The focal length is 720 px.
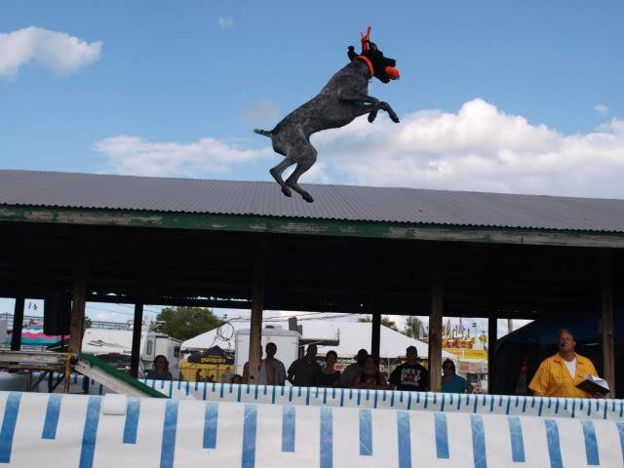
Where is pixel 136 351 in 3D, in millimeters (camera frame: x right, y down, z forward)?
(-3625, 2433, 14977)

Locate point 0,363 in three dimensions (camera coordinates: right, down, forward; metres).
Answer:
(-2.14, 0.89, 4.97)

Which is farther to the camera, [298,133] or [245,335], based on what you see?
[245,335]

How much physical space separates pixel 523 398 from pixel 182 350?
25918 millimetres

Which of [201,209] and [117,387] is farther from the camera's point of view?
[201,209]

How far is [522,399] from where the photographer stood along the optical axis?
6.30 m

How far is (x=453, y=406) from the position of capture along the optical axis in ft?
20.3

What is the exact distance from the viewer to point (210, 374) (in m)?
30.8

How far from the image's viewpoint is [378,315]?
49.1 feet

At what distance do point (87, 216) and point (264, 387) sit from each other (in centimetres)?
319

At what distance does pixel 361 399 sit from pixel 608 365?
467cm

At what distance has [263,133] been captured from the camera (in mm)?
6281

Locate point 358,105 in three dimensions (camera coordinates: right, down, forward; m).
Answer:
(0.38, -1.05, 5.91)

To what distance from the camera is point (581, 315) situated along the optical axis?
12.4m

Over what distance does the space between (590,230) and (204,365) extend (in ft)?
77.6

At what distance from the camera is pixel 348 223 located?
8.12m

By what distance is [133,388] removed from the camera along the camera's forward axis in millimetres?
4887

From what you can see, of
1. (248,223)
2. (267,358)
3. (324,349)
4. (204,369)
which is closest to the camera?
(248,223)

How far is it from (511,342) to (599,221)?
4.86m

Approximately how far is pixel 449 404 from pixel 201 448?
2457 millimetres

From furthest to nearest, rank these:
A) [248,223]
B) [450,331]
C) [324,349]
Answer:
[450,331], [324,349], [248,223]

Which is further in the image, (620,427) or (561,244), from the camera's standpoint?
(561,244)

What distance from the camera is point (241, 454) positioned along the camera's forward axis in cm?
460
